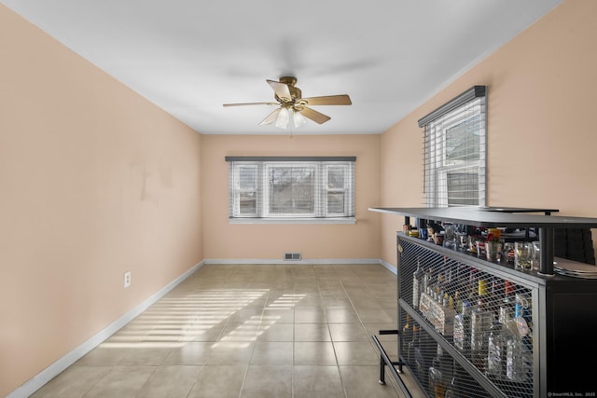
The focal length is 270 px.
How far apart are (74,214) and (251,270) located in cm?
285

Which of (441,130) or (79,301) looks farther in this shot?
(441,130)

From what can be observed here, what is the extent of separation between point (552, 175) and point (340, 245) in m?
3.54

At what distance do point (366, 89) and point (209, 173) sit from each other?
316 cm

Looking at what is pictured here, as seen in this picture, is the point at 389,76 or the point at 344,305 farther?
the point at 344,305

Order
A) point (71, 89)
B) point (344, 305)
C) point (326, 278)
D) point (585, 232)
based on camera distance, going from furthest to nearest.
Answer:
point (326, 278), point (344, 305), point (71, 89), point (585, 232)

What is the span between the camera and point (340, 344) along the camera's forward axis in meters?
2.34

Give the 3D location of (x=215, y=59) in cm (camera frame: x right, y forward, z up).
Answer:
(-68, 227, 116)

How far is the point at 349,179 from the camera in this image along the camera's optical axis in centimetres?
500

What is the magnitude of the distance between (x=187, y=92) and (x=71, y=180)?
56.8 inches

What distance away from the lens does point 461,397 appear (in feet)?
4.46

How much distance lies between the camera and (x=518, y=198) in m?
1.96

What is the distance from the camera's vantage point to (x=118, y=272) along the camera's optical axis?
8.71ft

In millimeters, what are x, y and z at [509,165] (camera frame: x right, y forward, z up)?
(1553, 2020, 247)

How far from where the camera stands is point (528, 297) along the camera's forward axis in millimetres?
955

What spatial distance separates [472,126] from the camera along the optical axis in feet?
8.17

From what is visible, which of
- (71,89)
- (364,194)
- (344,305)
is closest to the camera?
(71,89)

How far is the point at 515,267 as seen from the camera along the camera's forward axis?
0.98m

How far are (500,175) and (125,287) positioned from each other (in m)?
3.51

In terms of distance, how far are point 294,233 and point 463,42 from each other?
3.68 m

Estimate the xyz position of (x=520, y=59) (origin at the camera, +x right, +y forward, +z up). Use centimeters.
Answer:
(155, 192, 98)

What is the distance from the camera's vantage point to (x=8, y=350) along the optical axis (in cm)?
162

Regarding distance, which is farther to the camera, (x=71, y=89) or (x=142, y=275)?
(x=142, y=275)
